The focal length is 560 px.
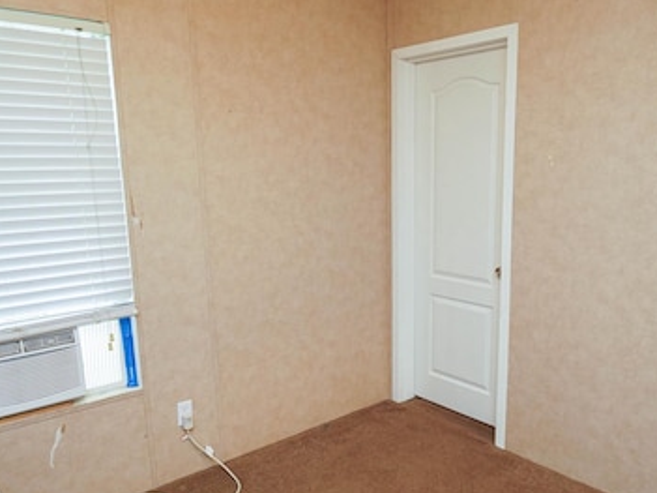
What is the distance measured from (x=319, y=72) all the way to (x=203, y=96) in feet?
2.25

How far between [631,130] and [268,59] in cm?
172

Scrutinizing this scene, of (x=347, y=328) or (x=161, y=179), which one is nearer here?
(x=161, y=179)

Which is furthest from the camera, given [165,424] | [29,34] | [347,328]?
[347,328]

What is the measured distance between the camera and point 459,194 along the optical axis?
3.13 m

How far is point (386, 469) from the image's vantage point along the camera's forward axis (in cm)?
277

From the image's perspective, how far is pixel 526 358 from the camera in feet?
8.88

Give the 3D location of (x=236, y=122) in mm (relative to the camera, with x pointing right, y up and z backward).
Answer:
(-427, 589, -2800)

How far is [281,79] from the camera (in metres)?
2.93

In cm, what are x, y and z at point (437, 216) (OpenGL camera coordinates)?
(65, 17, -329)

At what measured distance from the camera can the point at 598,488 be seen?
245 cm

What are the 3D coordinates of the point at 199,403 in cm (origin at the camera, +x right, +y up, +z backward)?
(-62, -78, -280)

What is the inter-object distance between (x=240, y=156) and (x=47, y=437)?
1488 millimetres

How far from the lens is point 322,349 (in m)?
3.25

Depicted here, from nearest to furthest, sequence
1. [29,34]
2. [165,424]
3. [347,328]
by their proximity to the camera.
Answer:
1. [29,34]
2. [165,424]
3. [347,328]

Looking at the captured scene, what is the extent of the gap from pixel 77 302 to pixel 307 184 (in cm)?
126

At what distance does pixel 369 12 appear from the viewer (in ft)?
10.6

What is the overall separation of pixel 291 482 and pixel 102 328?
1128mm

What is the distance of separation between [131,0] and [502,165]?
1850 mm

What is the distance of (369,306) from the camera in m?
3.44

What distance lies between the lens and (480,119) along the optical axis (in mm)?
2974

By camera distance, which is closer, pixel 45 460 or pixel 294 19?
pixel 45 460
